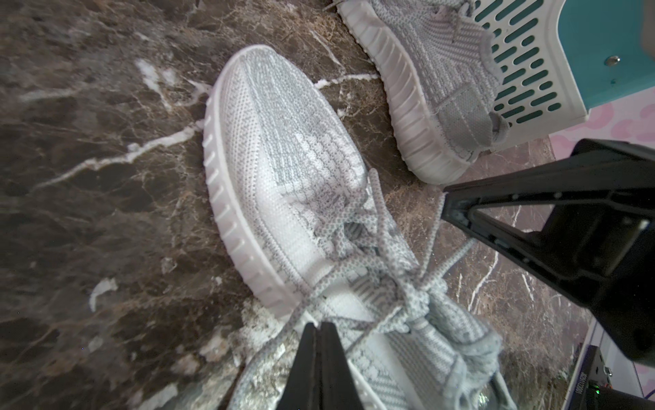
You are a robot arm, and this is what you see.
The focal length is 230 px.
Operator: Estimate the camera's range to pixel column 568, row 29. (in mm) Write numbers in words.
Robot: Two hundred twenty-one millimetres.
Operator: Estimate the camera's range to pixel column 205, row 214. (in mm) Write numbers in words.
Robot: One hundred twenty-three millimetres.
Operator: Distance of pixel column 205, row 214 relative to pixel column 374, row 103? (in mm) Write numbers in words.
Robot: One hundred sixty-four millimetres.
Operator: Report the depth value at pixel column 361, row 322. (in mm) Write numbers in words.
Robot: One hundred ten millimetres.
Operator: What distance is pixel column 60, row 39 from the camera at? (in mm) Write numbers in words.
Robot: One hundred four millimetres.
